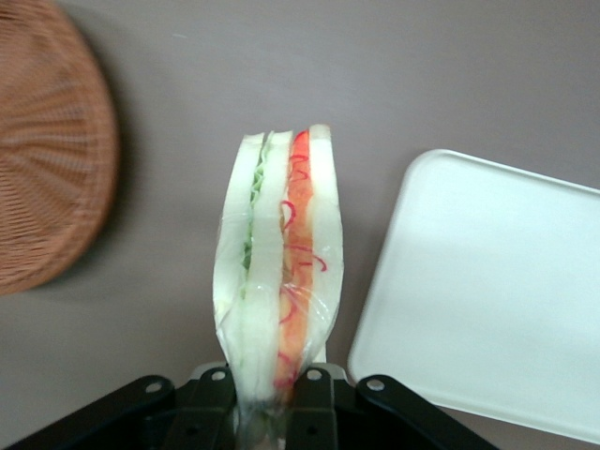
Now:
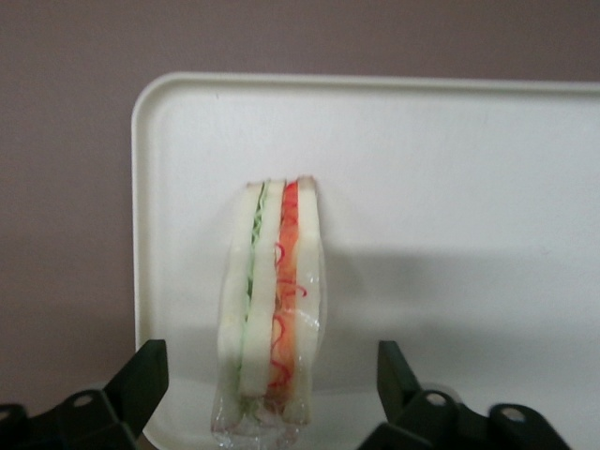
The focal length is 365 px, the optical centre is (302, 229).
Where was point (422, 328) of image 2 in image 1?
[541, 339]
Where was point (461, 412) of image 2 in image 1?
on the gripper
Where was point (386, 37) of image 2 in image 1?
[581, 153]
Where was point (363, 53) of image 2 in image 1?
[562, 160]
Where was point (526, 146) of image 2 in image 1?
out of view
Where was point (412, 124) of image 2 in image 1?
[579, 212]
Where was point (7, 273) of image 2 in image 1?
hidden
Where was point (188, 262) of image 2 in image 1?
[406, 268]
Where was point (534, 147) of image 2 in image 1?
out of view
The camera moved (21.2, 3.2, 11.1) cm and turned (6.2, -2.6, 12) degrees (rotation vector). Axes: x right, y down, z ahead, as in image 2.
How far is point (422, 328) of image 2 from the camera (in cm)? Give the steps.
Match in image 1: (541, 339)
Lens distortion: small
With the camera's turn undone = (541, 339) rotated by (-6.2, 2.6, -12) degrees = (597, 329)
Parallax in x = 597 − 422 = 175 px
Pixels from centre = 597 − 302 = 295 px
Depth = (focal length × move right − pixels from centre × move ahead) ÷ parallax = (365 × 21.2 − 295 × 11.1) ÷ 175 = (7738 − 3274.5) ÷ 175 = 4463.5 ÷ 175 = 25.5 cm
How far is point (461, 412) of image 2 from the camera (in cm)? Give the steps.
Match in image 1: it moves with the camera, so can't triangulate
Depth ≈ 10.1 cm
